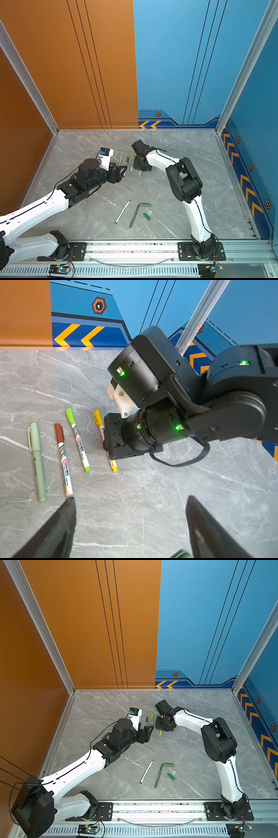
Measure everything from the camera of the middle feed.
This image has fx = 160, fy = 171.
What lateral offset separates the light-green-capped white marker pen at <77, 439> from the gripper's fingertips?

left: 0.111 m

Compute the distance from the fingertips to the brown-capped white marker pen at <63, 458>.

about 0.226 m

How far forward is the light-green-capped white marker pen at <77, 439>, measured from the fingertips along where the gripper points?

about 0.197 m

